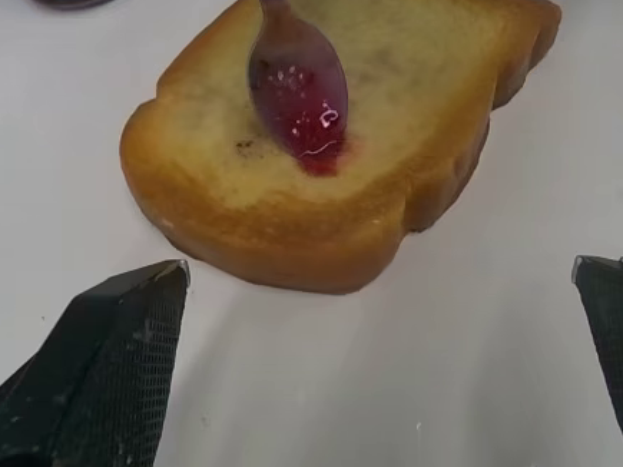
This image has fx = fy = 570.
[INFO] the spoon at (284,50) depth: 155 mm.
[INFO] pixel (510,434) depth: 138 mm.
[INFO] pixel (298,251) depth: 155 mm.
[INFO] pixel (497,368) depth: 148 mm.
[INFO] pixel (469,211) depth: 176 mm.
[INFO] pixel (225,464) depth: 142 mm.
